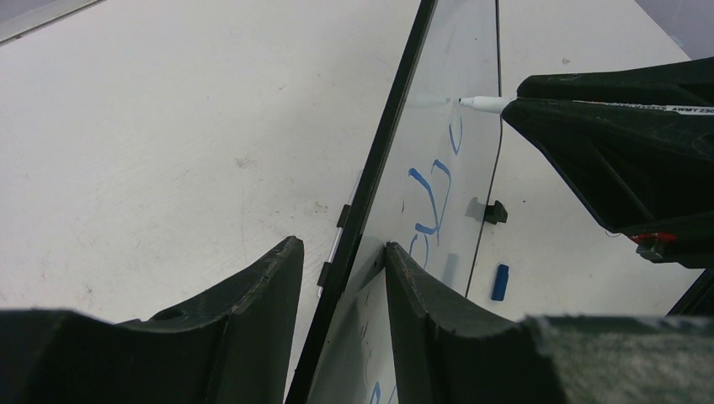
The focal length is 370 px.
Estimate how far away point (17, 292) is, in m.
0.342
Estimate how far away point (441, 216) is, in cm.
22.7
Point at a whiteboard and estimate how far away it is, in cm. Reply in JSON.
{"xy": [429, 199], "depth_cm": 19.8}
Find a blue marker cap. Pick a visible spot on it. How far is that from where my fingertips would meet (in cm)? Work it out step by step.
Where the fingertips would meet: pixel (342, 248), depth ~ 14.9 cm
Blue marker cap: pixel (502, 273), depth ~ 41.1 cm
Forward = object depth - fingertip depth = 41.1 - 14.9 = 26.2 cm
Right of the fingertips ~ 17.2 cm
Down from the fingertips ~ 5.8 cm
Distance = sqrt(forward**2 + right**2 + down**2) = sqrt(26.2**2 + 17.2**2 + 5.8**2) = 31.9 cm
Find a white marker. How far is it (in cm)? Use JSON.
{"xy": [487, 104], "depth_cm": 19.9}
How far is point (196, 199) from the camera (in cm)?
38.7
